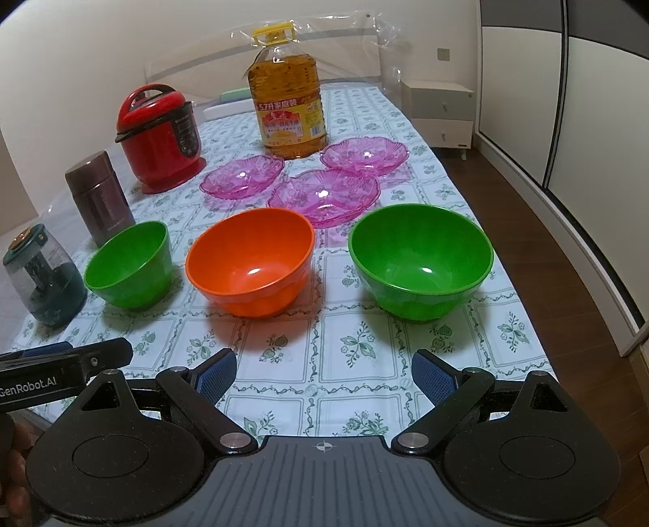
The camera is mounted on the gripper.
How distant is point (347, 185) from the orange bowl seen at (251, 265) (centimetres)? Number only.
22.5

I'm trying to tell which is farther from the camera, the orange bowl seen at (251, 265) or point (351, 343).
orange bowl seen at (251, 265)

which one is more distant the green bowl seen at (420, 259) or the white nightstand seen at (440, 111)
white nightstand

